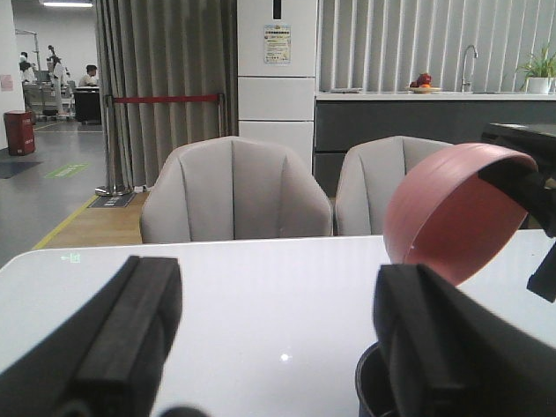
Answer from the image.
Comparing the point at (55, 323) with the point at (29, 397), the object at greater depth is the point at (55, 323).
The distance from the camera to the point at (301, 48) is 116 in.
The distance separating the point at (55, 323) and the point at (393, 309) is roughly 25 in.
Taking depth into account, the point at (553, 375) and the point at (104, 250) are 34 in apart.
